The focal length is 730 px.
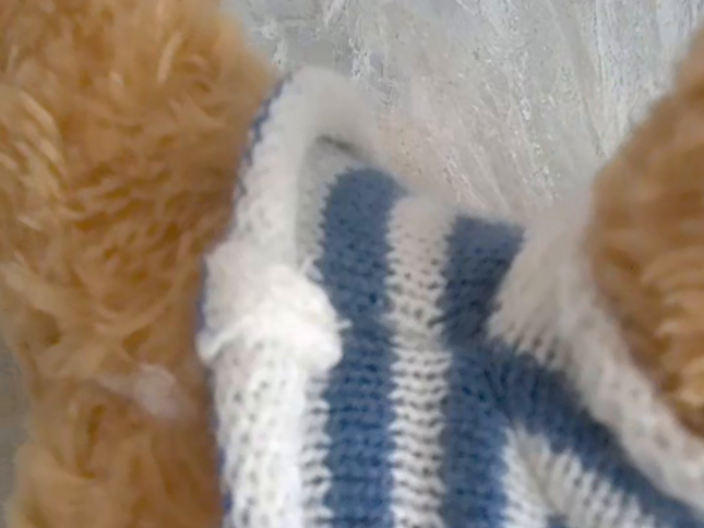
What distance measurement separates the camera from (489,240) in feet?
0.305

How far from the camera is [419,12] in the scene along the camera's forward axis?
0.339m

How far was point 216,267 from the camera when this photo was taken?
0.086 metres

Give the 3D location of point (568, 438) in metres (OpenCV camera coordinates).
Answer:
(0.023, 0.018, 0.077)

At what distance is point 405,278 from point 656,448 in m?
0.033

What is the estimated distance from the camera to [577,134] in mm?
391

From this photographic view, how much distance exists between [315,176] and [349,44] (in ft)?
0.723

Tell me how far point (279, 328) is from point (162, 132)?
42 mm

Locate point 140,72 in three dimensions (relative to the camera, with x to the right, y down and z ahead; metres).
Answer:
(-0.031, -0.025, 0.112)

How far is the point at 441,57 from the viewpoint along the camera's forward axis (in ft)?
1.116

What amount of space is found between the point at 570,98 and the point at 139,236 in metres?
0.330

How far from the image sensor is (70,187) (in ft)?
0.343

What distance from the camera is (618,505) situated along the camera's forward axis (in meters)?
0.073

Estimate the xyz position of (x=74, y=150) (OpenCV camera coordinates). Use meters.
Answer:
(-0.039, -0.014, 0.107)

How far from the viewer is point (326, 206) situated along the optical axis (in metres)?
0.093

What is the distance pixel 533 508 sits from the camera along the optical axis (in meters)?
0.078
